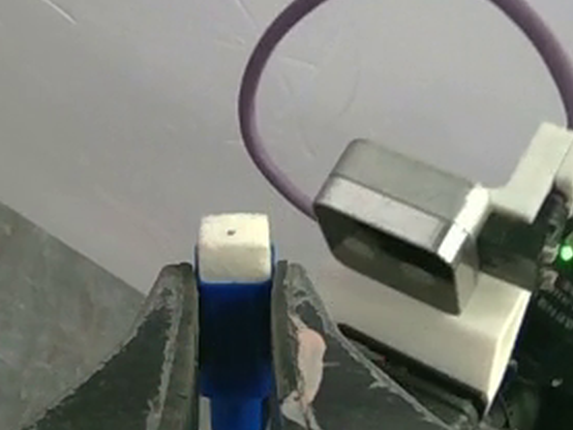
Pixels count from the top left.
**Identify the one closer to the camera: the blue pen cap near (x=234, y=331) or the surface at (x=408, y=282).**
the blue pen cap near (x=234, y=331)

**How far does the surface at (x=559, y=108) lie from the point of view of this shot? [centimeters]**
approx. 74.3 centimetres

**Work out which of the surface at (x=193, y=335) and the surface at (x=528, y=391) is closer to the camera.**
the surface at (x=193, y=335)

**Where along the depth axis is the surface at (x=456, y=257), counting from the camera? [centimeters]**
approx. 22.4 centimetres

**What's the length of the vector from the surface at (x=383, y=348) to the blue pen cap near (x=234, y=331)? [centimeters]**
approx. 13.2 centimetres

